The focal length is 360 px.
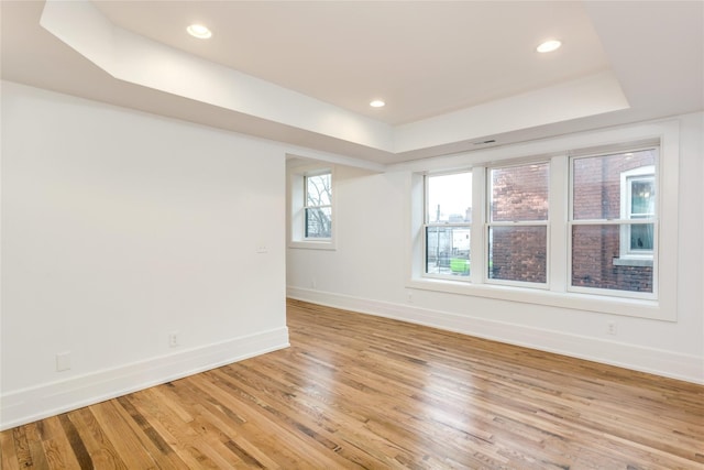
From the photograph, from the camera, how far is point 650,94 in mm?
2736

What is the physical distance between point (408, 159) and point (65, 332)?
4.16 meters

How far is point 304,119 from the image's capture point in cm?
357

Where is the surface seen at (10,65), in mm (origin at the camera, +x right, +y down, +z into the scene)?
(-2083, -1033, 2211)

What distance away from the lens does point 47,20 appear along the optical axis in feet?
6.04

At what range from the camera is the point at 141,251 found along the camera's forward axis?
10.1ft

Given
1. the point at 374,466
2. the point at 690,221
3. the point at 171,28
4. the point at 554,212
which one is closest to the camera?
the point at 374,466

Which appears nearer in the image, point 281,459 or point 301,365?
point 281,459

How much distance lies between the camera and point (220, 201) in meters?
3.59

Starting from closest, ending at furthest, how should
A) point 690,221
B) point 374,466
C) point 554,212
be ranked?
point 374,466 → point 690,221 → point 554,212

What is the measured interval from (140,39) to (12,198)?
140cm

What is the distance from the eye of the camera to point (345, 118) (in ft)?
13.2

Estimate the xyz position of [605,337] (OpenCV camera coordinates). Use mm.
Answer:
(2525, 1019, 3609)

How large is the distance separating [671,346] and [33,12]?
508 cm

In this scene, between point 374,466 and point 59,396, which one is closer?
point 374,466

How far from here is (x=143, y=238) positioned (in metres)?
3.08

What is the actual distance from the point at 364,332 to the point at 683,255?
3.31 m

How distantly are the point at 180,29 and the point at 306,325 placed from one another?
3727 millimetres

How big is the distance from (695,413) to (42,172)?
4.97 m

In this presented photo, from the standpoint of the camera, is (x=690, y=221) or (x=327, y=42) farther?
(x=690, y=221)

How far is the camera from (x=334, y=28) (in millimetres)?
2410

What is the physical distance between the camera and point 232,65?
9.73 feet

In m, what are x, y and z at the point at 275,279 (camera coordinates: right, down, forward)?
(-0.86, 0.49, 4.06)
